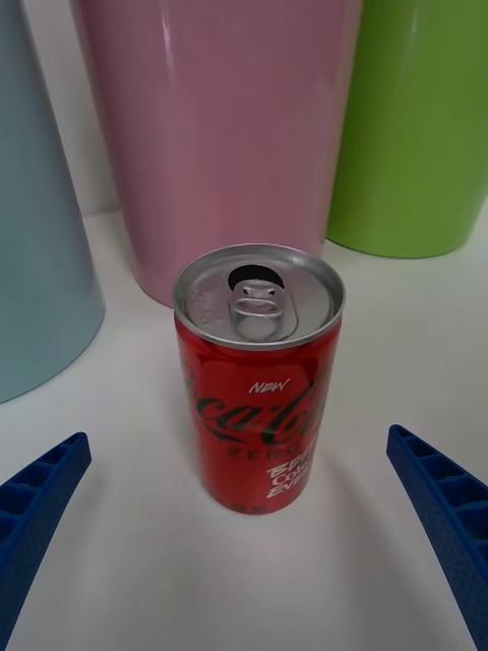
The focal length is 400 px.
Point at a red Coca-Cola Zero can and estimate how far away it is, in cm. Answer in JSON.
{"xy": [258, 379], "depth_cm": 10.9}
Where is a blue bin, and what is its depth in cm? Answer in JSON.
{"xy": [36, 215], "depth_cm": 18.5}
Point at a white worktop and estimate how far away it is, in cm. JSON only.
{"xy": [406, 336], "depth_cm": 25.2}
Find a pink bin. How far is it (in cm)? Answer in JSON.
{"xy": [212, 131], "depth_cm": 19.1}
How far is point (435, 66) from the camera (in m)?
0.234
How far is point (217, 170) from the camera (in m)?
0.204
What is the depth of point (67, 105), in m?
0.333
